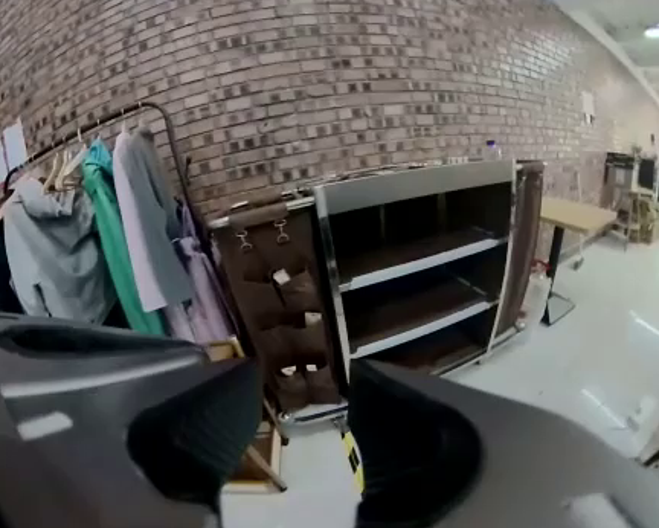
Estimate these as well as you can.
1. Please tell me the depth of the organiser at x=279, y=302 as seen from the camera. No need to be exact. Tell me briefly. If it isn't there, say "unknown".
The depth is 68 cm.
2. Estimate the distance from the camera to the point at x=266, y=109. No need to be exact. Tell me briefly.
Roughly 90 cm.
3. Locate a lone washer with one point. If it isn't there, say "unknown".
unknown
